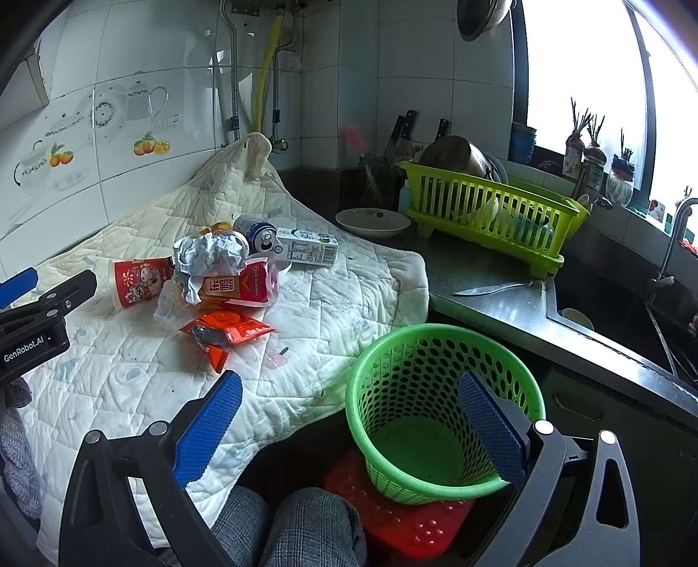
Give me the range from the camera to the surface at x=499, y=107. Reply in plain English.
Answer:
It's 22.4 inches away.
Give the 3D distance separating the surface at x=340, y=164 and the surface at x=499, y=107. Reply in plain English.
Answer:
Around 21.7 inches, point to point.
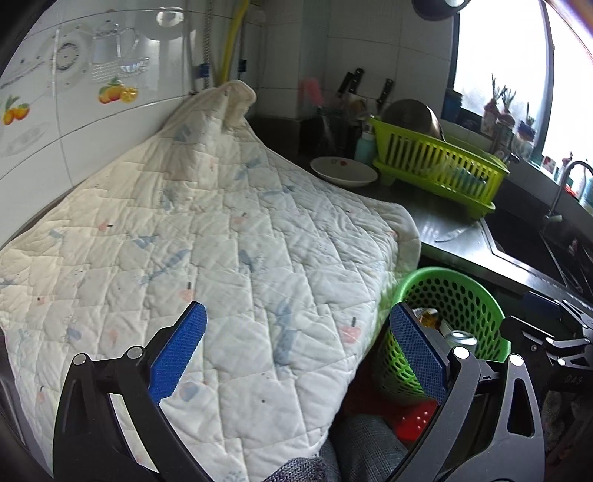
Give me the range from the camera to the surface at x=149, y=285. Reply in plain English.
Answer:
It's 10.6 inches away.
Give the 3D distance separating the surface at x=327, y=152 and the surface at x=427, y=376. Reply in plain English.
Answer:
Around 30.8 inches, point to point.
